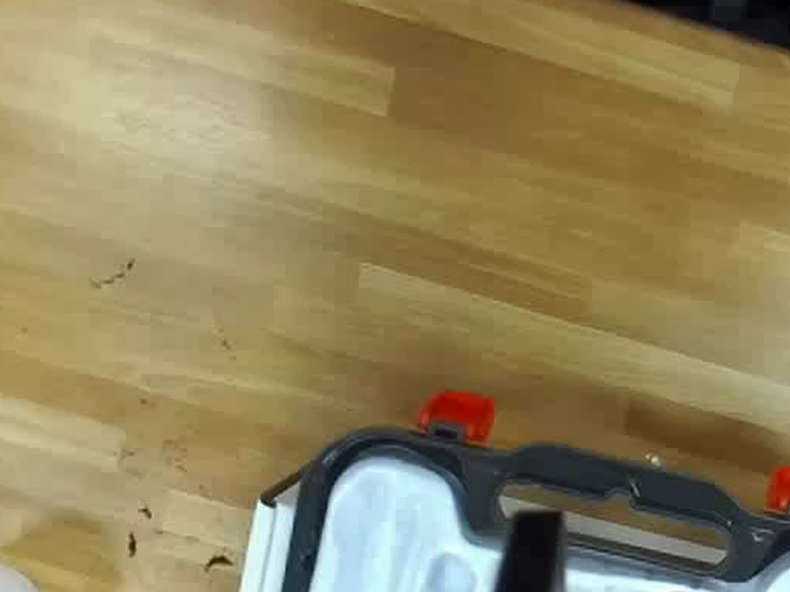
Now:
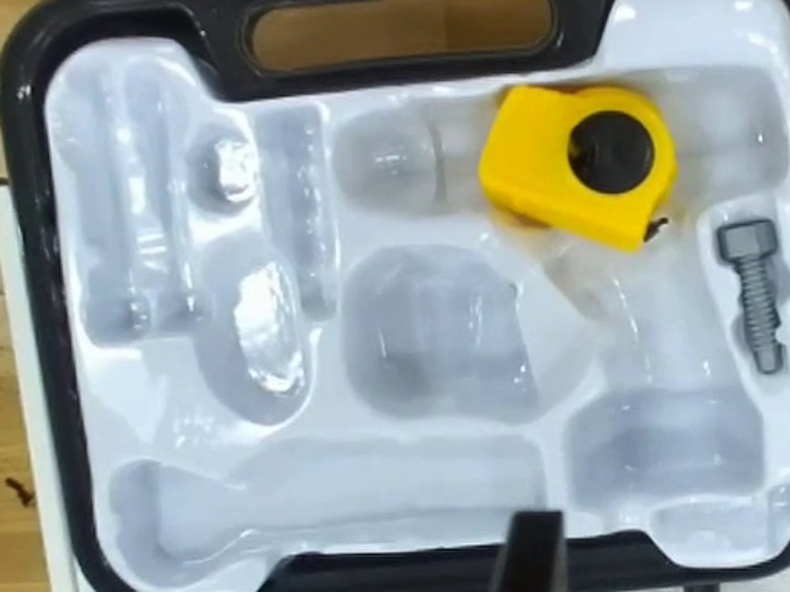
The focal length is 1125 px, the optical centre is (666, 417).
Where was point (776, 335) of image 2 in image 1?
out of view
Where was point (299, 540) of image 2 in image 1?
out of view
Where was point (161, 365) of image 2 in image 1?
out of view
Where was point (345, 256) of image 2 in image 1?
out of view
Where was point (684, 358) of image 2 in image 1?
out of view
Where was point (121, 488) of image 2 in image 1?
out of view
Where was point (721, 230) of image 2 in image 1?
out of view
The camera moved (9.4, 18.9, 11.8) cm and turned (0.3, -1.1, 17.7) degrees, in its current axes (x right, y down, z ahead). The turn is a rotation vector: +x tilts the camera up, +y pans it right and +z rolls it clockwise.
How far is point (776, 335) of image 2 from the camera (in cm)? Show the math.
Same point in image 1: out of view, so can't triangulate
Depth by eye: about 39.3 cm
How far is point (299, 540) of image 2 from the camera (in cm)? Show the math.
Same point in image 1: out of view, so can't triangulate
Depth by eye: about 41.3 cm
